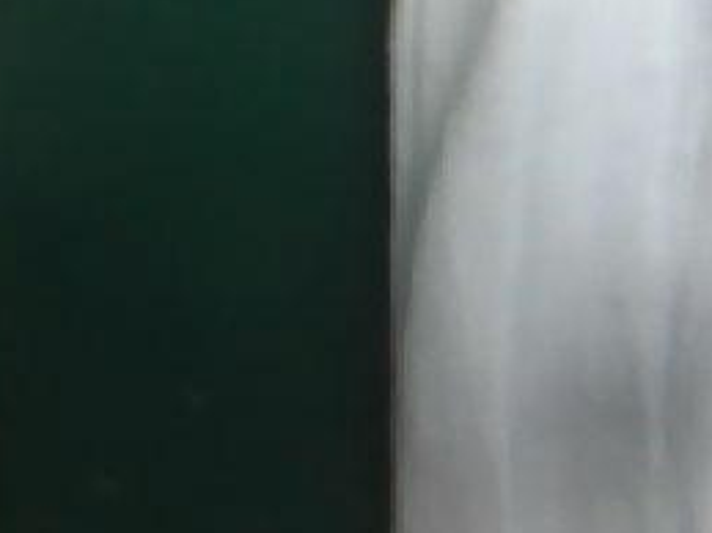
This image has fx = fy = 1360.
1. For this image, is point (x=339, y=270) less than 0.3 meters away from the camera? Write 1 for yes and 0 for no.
1
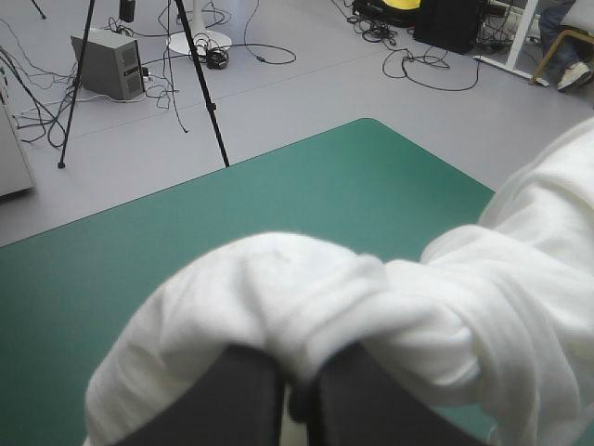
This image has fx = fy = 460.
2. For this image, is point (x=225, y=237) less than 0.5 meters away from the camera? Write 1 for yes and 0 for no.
0
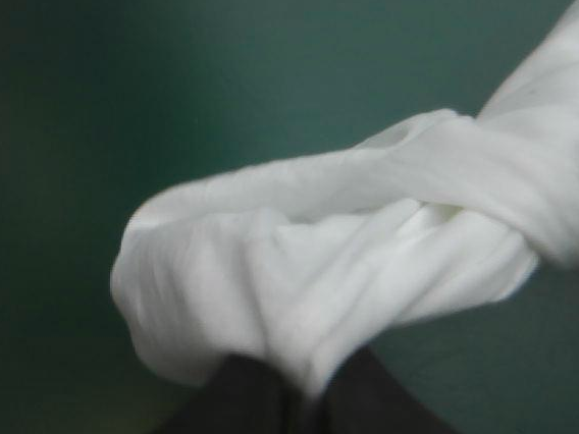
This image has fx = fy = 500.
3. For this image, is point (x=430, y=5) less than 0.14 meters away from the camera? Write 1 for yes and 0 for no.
0
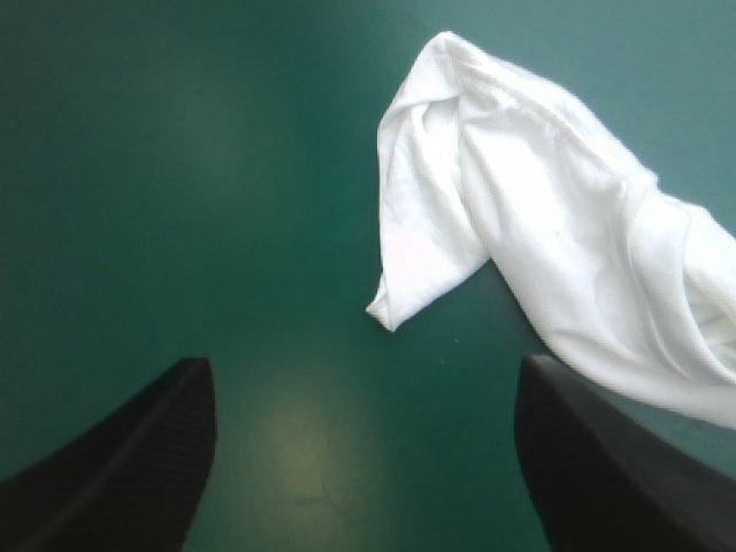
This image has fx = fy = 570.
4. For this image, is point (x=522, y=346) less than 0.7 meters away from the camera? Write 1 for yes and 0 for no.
1
